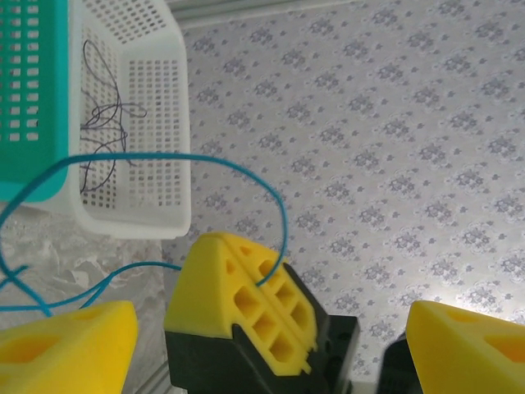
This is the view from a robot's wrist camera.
[request] Quick one: is the teal basket at [34, 25] leftward of the tool tip? Answer yes or no.
[reply] Yes.
[request] How much more must the gripper move forward for its fingers to be level with the teal basket at [34, 25] in cm? Digits only.
[reply] 22.0
